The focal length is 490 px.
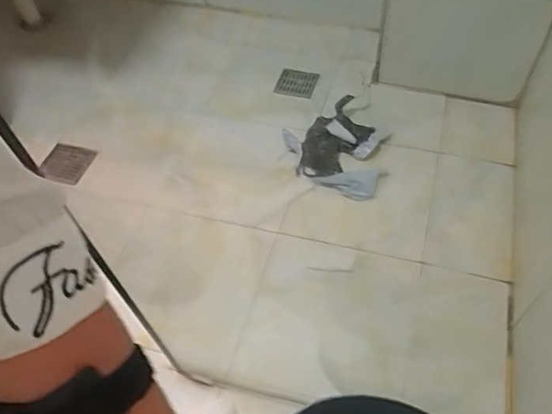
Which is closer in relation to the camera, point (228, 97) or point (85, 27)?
point (228, 97)

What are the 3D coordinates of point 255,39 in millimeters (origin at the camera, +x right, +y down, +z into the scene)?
(-57, -483, 1416)

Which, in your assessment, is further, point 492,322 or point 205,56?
point 205,56

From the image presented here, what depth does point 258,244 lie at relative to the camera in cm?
102.4

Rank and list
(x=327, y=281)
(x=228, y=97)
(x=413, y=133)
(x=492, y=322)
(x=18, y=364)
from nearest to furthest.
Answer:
(x=18, y=364) < (x=492, y=322) < (x=327, y=281) < (x=413, y=133) < (x=228, y=97)

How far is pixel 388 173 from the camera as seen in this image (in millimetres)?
1070

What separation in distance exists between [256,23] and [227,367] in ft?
3.359

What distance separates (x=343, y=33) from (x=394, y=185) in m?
0.553

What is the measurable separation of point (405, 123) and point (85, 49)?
97.4 cm

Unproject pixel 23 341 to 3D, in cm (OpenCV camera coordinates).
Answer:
(-11.2, 6.0, 22.8)

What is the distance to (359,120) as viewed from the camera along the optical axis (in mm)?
1207

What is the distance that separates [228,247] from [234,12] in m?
0.826

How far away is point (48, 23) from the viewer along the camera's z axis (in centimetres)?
151.9

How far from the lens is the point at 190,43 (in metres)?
1.488

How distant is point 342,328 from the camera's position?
87.9cm

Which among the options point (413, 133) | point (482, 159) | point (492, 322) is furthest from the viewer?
point (413, 133)

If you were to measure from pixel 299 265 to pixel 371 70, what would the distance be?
595mm

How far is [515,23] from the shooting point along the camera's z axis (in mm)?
1098

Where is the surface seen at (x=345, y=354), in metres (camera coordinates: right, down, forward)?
(0.122, 0.255, 0.847)

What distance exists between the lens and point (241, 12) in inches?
58.48

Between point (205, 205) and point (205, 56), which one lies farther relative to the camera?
point (205, 56)

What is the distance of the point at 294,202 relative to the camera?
106.3 centimetres

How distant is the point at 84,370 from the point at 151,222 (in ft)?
2.759
